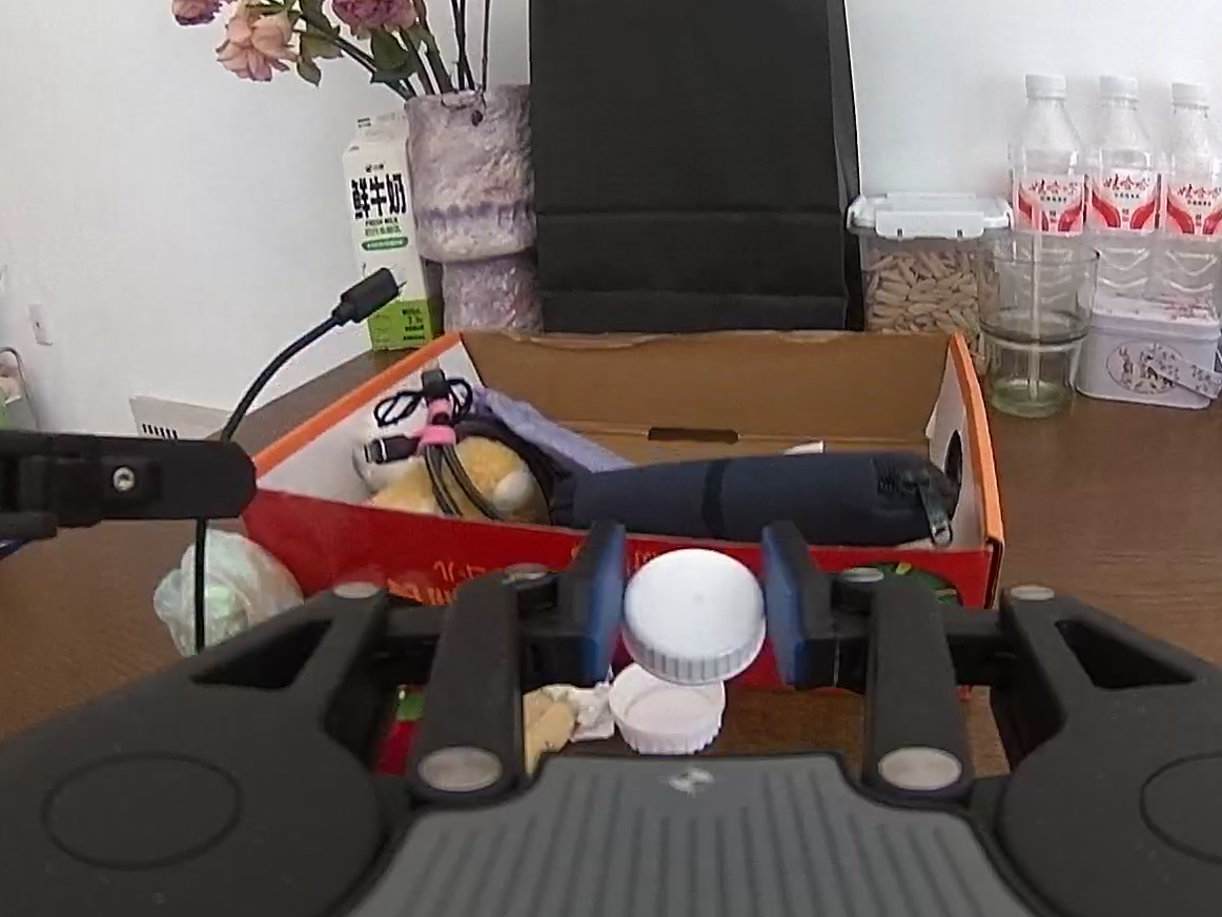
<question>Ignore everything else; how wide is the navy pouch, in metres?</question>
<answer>Just about 0.028 m.</answer>
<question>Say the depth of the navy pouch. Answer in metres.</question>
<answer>The navy pouch sits about 0.248 m away.</answer>
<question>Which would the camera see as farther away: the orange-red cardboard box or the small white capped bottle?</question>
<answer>The orange-red cardboard box.</answer>
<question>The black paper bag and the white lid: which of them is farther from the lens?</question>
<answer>That's the black paper bag.</answer>
